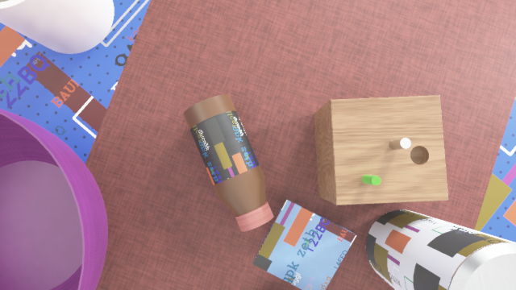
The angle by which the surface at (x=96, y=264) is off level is 83°.
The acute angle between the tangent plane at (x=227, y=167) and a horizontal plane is 7°.
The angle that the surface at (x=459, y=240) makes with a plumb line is 0°.
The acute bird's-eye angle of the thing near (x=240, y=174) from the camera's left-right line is 67°.
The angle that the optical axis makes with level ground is 86°.
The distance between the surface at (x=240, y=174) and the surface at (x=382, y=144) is 11 cm.
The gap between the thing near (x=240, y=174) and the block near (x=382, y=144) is 4 cm.
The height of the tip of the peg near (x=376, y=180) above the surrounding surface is 2 cm.
